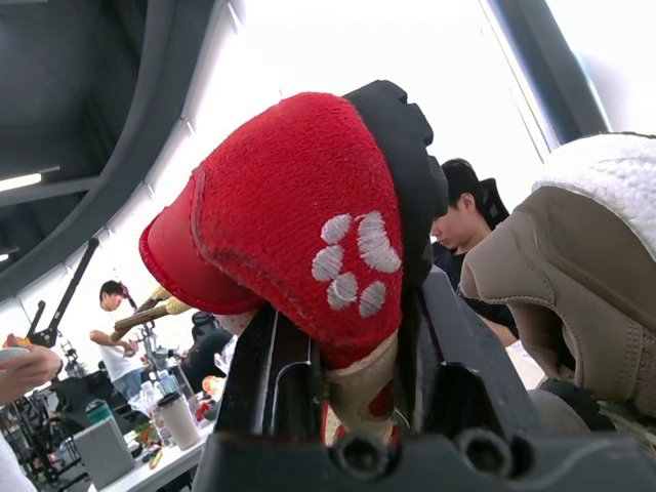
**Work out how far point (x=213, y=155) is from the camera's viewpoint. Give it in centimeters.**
6.4

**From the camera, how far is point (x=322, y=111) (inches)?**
2.5

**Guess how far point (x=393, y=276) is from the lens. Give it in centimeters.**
6.2

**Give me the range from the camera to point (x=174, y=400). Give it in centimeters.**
101.8

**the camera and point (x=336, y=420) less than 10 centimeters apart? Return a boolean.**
True

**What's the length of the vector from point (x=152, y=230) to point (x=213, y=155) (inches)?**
1.0

